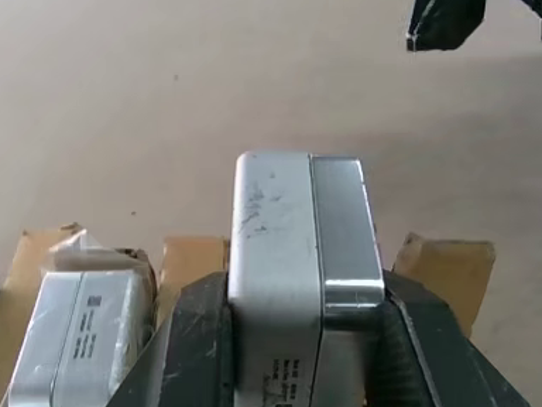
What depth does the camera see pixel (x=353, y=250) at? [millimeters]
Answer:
84 mm
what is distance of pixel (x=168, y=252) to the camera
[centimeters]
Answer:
15.5 cm
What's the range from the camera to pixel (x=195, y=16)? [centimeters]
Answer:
34.4 cm
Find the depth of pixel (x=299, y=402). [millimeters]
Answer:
92 mm
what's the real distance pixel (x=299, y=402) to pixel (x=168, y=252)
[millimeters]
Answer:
74 mm
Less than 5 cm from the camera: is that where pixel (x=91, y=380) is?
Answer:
no
